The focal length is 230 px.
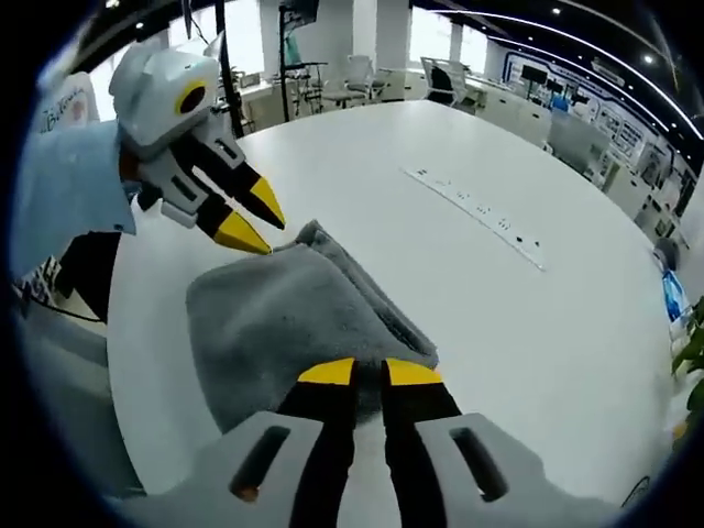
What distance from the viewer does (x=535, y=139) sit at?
161.5 cm

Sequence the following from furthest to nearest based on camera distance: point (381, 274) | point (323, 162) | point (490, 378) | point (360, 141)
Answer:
point (360, 141), point (323, 162), point (381, 274), point (490, 378)

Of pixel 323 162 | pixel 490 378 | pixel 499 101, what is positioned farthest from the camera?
pixel 499 101

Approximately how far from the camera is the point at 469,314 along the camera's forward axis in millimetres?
204

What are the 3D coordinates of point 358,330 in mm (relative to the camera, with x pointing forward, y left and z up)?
(152, 3, -50)

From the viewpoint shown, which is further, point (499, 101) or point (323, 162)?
point (499, 101)

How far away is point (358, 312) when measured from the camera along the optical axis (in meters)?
0.161

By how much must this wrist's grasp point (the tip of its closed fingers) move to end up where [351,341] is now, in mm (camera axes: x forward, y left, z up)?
(17, 18, 0)

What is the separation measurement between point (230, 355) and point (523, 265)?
0.320 meters

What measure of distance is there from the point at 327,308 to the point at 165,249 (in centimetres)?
30.6

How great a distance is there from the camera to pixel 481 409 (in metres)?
0.143

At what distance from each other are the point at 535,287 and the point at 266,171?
1.542 feet

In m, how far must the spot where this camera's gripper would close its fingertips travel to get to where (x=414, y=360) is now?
0.029

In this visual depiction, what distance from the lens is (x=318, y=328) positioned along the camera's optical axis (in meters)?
0.152

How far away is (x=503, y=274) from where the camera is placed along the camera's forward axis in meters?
0.234

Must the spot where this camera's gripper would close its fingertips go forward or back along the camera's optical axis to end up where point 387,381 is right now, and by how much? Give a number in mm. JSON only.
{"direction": "back", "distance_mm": 40}

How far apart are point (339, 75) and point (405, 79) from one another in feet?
4.196

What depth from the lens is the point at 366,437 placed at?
0.136 m

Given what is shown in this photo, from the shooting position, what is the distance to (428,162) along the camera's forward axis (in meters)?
0.405

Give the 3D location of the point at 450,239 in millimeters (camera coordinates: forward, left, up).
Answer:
(270, -109, 21)

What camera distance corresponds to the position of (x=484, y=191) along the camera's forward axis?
1.131 ft

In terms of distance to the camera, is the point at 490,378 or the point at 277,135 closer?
the point at 490,378

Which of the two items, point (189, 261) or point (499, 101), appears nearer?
point (189, 261)

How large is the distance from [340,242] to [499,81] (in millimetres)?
7152

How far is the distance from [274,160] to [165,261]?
0.291 metres

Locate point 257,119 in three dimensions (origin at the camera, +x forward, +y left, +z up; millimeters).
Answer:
(2344, 1316, 1739)

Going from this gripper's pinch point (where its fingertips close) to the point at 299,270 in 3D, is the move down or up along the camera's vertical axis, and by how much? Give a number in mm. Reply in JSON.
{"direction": "up", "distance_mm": 44}
